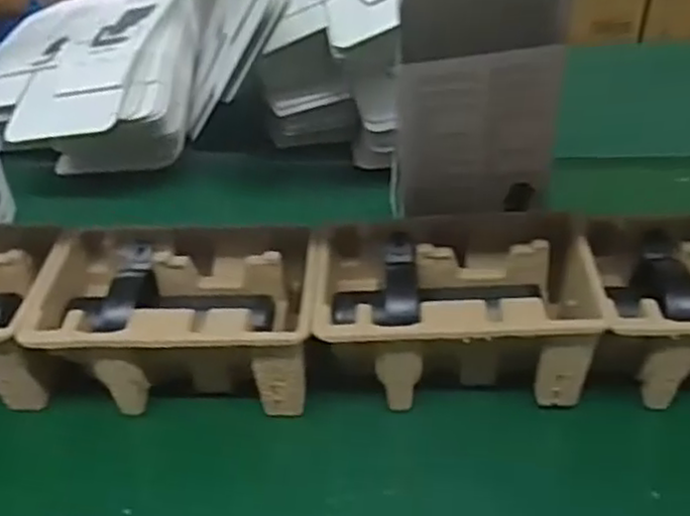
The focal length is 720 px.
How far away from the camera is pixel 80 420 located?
63.4cm

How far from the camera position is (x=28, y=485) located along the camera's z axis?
25.34 inches

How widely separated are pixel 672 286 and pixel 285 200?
515 millimetres

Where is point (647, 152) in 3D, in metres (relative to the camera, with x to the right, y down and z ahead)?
(0.395, -0.138, 0.944)

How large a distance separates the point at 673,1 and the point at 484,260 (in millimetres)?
1477

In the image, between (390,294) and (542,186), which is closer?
(390,294)

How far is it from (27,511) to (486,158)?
529mm

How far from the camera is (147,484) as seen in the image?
0.591m

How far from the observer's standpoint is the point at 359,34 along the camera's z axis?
2.755 ft

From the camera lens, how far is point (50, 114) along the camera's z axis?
2.943 feet

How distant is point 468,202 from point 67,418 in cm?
42.8

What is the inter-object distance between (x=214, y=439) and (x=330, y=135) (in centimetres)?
44.6

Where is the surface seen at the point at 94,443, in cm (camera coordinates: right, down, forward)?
(-21.7, 16.1, 62.5)

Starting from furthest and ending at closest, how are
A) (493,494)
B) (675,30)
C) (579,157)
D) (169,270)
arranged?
(675,30) → (579,157) → (169,270) → (493,494)

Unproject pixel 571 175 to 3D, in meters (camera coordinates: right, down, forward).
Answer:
(0.337, -0.122, 1.076)

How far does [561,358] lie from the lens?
573 millimetres

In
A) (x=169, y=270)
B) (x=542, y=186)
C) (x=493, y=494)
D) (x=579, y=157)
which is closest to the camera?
(x=493, y=494)

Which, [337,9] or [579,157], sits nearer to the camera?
[337,9]

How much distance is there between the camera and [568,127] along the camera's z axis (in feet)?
3.342

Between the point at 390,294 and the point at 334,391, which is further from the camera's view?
the point at 334,391

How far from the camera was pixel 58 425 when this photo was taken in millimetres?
641

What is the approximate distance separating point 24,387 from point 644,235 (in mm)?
556

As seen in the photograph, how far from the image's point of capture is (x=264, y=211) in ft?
3.169
